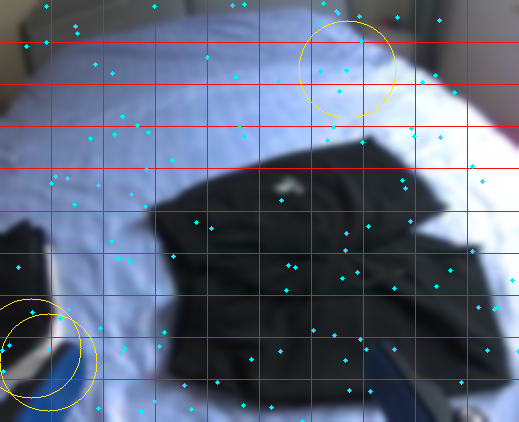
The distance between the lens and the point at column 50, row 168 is 71.9 cm.
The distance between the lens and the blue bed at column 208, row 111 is 84.8 cm.
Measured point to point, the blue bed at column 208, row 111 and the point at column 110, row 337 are 61.6 cm apart.
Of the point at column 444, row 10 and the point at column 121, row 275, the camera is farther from the point at column 444, row 10.
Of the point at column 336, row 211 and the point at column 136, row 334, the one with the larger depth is the point at column 336, row 211.
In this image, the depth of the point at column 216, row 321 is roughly 43.4 cm.
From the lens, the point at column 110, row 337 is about 42.7 cm away.
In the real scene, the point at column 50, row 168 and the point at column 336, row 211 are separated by 67.3 cm, point to point.
